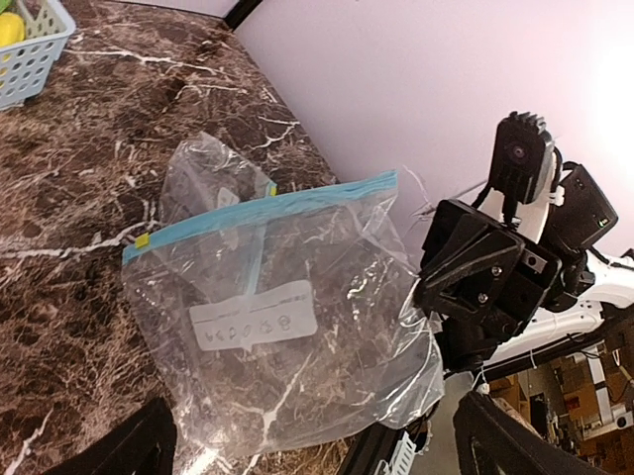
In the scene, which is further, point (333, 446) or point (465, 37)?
point (465, 37)

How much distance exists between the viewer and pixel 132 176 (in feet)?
0.993

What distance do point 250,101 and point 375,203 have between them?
42.3 centimetres

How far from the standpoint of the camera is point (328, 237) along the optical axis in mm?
180

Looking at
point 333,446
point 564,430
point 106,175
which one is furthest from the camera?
point 564,430

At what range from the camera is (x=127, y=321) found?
0.795 feet

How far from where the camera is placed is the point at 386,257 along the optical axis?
0.577 ft

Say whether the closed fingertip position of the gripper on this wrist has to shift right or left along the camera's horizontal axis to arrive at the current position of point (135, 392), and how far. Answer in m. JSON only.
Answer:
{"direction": "left", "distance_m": 0.135}

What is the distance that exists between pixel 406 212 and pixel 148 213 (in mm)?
508

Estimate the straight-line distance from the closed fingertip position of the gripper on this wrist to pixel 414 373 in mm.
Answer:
99

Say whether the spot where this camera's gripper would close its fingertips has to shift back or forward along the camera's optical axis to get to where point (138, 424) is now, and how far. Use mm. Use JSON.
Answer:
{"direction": "back", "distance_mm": 20}

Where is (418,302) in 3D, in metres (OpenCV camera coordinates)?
(0.058, 0.033, 0.172)

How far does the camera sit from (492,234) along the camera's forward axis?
0.640ft

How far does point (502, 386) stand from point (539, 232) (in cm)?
319.3

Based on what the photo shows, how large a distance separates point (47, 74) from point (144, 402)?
30.7 centimetres

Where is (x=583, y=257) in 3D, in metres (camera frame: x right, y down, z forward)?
(0.257, 0.017, 0.244)

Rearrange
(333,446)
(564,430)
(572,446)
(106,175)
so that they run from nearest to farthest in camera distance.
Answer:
1. (106,175)
2. (333,446)
3. (572,446)
4. (564,430)

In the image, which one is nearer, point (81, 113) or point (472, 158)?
point (81, 113)

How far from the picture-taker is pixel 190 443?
229 mm

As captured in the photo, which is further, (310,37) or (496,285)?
(310,37)

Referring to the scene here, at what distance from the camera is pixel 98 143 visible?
28.5 cm

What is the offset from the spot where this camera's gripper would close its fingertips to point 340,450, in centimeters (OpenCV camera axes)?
(3.4, 18.6, 24.2)

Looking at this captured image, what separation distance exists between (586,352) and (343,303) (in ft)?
2.371

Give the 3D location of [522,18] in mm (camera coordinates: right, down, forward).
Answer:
(384, -397, 435)

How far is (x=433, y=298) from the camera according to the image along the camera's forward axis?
176 mm

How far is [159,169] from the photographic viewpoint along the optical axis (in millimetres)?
332

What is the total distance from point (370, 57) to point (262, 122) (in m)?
0.263
